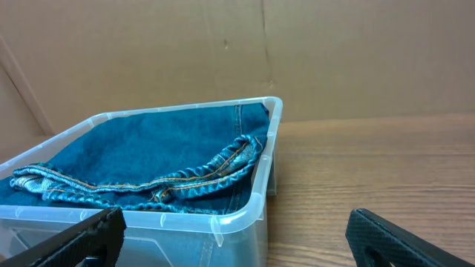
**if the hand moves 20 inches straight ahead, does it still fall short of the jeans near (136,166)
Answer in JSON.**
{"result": false}

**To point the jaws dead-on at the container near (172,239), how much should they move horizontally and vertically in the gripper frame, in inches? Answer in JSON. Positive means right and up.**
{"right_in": -2.1, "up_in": -3.7}

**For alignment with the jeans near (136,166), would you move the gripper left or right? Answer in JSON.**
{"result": "left"}

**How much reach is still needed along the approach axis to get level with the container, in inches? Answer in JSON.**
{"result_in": 2.9}

